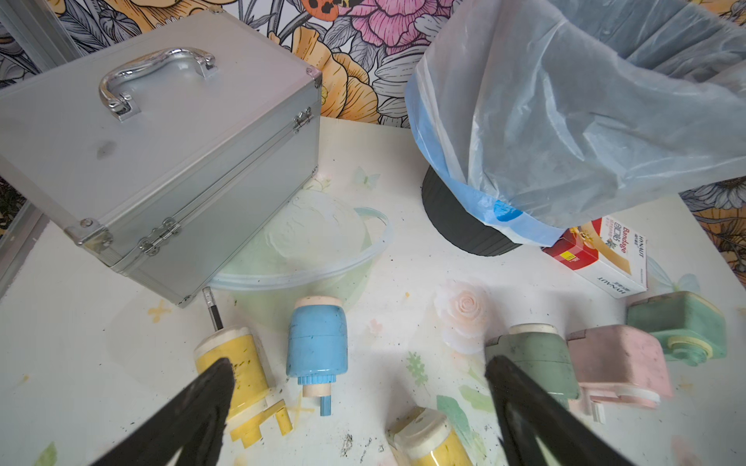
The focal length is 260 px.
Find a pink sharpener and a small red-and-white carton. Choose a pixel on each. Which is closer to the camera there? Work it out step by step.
Pink sharpener: at (617, 358), depth: about 29.7 cm
Small red-and-white carton: at (602, 249), depth: about 40.3 cm
Compare the depths: 29.7 < 40.3
Closer: pink sharpener
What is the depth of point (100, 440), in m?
0.239
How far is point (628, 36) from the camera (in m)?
0.295
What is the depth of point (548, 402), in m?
0.070
